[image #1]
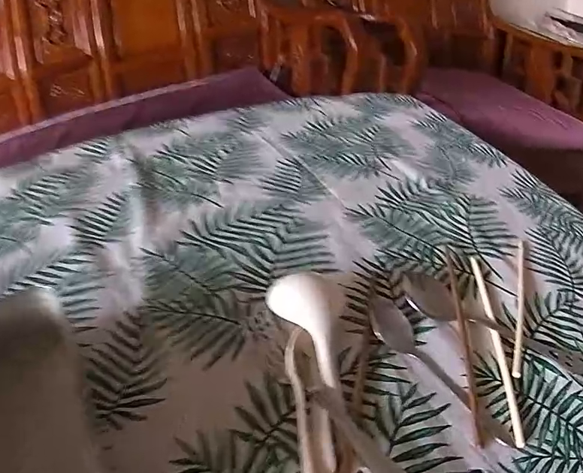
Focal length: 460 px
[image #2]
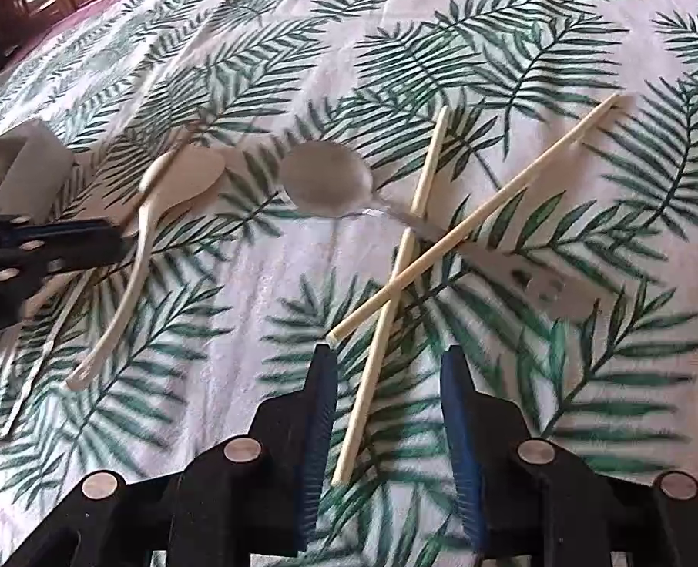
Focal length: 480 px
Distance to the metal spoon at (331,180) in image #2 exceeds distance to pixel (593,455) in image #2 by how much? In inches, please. 3.6 in
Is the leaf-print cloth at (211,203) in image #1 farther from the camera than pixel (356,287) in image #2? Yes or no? yes
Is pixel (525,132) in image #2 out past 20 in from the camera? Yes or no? no
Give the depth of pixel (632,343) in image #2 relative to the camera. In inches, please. 6.0 in
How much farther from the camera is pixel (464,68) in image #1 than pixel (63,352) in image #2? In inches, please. 49.3 in
